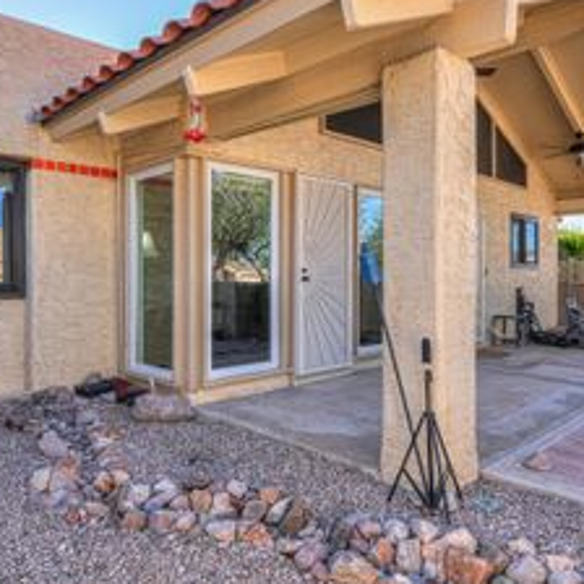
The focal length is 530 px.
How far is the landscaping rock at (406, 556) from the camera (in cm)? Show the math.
Edge pixels: (408, 538), (409, 575)
Actual size ≈ 17.8 cm
Size in pixels = √((409 - 408)² + (575 - 538)²) = 37 px
Distance = focal length × actual size / size in pixels = 530 × 17.8 / 37 = 255.0 cm
